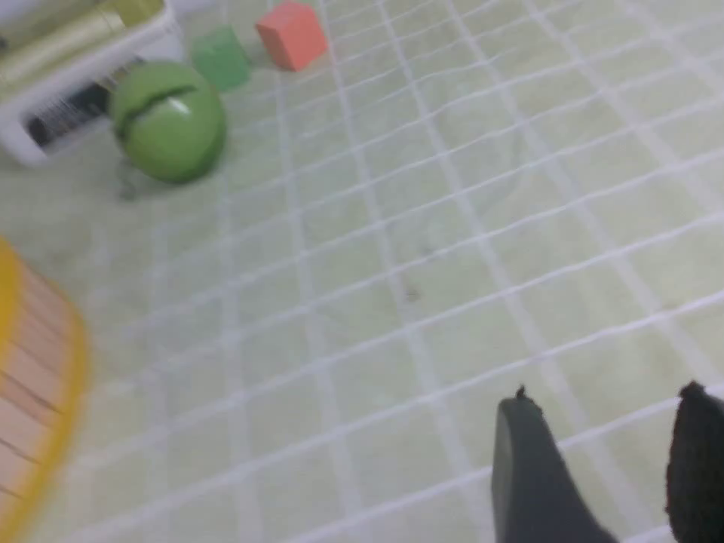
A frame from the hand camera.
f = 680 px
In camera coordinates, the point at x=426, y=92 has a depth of 45.2 cm.
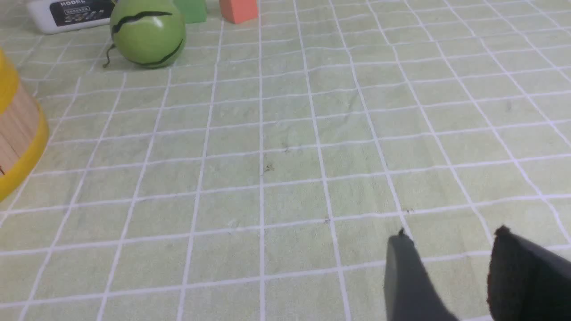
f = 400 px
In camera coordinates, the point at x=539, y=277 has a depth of 9.4 cm.
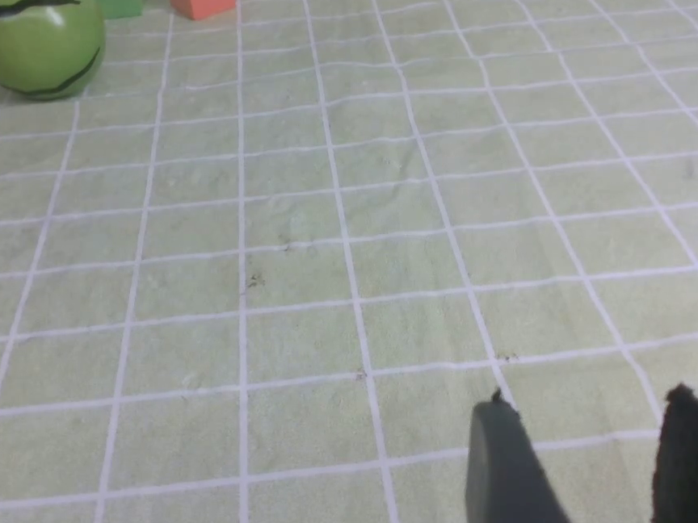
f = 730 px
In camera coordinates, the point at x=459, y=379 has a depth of 27.8 cm.
